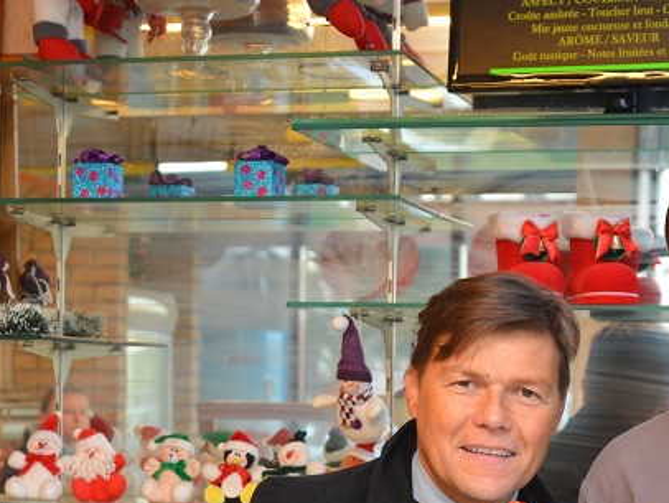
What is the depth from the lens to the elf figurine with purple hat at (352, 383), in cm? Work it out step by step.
Opposite edges: (332, 322), (379, 453)
Actual size parallel to the image plane ~ 31.8 cm
Size in pixels = sqrt((379 - 332)**2 + (453 - 322)**2) = 139 px
Focal length ~ 1370 px
Depth = focal length * actual size / size in pixels = 1370 * 31.8 / 139 = 313.4 cm
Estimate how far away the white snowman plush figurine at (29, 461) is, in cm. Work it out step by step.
Opposite edges: (53, 413), (53, 500)
Actual size parallel to the image plane ~ 21.4 cm
Size in pixels = 500 - 413 = 87 px
Depth = focal length * actual size / size in pixels = 1370 * 21.4 / 87 = 337.0 cm
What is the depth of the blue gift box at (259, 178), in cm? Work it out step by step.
Opposite edges: (233, 177), (286, 177)
Actual size parallel to the image plane ~ 12.7 cm
Size in pixels = 286 - 233 = 53 px
Depth = focal length * actual size / size in pixels = 1370 * 12.7 / 53 = 328.3 cm
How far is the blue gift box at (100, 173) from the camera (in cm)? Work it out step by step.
Opposite edges: (70, 173), (124, 173)
Actual size parallel to the image plane ~ 13.2 cm
Size in pixels = 124 - 70 = 54 px
Depth = focal length * actual size / size in pixels = 1370 * 13.2 / 54 = 334.9 cm
